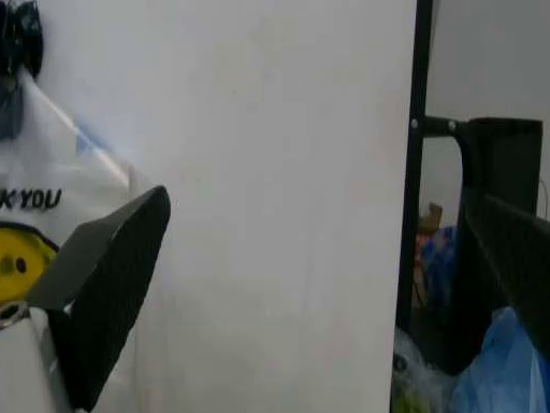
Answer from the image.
(1) Guess how far pixel (x=520, y=359) is from the lens.
Solution: Roughly 58.6 cm.
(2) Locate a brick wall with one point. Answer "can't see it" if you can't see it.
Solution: can't see it
(3) What depth would a depth sensor at the camera report for pixel (x=351, y=292)?
Solution: Roughly 45.7 cm.
